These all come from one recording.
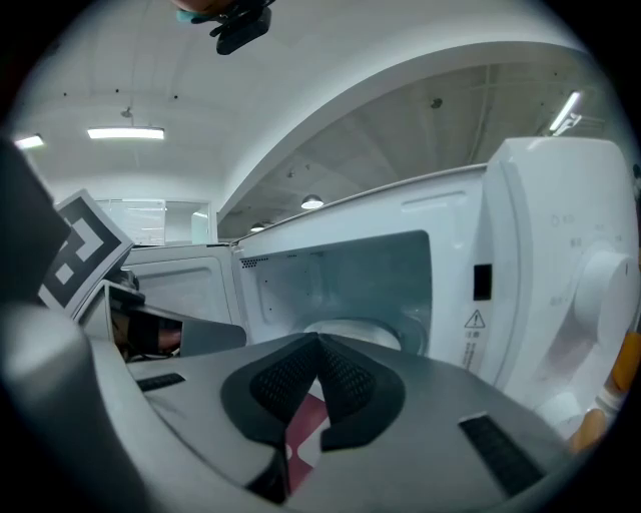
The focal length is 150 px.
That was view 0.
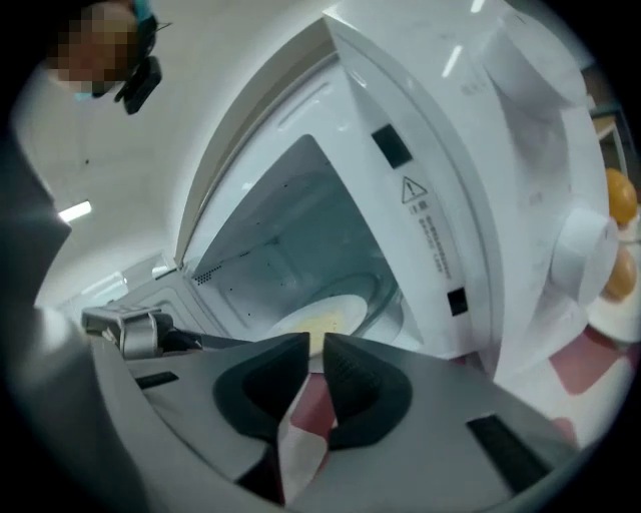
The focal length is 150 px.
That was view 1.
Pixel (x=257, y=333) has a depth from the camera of 27.2 cm.
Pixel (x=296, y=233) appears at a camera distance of 40.5 cm.
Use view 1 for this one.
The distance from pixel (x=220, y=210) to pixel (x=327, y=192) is 23.8 cm.
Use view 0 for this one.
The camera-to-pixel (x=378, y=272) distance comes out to 35.8 cm.
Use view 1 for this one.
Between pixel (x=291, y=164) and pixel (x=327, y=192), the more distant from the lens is pixel (x=327, y=192).
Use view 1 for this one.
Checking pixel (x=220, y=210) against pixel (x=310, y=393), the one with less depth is pixel (x=220, y=210).
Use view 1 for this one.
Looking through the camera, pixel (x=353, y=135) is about 6.4 cm away.
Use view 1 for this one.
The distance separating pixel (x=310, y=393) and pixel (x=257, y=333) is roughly 16.1 cm.
